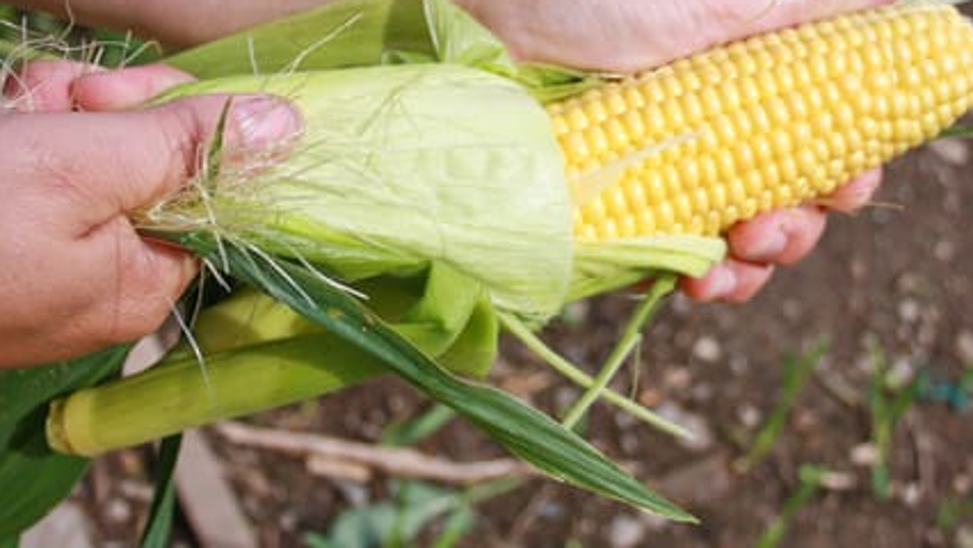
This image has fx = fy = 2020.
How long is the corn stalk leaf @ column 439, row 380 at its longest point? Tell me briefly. At full length, the corn stalk leaf @ column 439, row 380 measures close to 13.8 cm.
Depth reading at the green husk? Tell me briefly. In this image, the depth of the green husk is roughly 51.2 cm.
